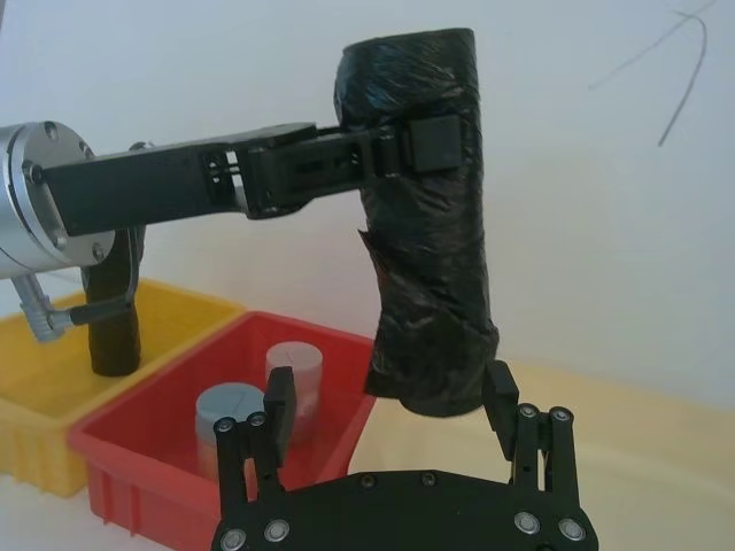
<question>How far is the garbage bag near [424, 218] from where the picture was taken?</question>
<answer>16.3cm</answer>
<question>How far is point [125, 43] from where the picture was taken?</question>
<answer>55.2cm</answer>
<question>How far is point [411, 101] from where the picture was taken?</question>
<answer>15.0cm</answer>
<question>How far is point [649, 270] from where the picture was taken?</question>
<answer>46.1cm</answer>
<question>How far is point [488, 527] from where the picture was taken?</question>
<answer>9.8cm</answer>
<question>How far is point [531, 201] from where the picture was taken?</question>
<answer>47.3cm</answer>
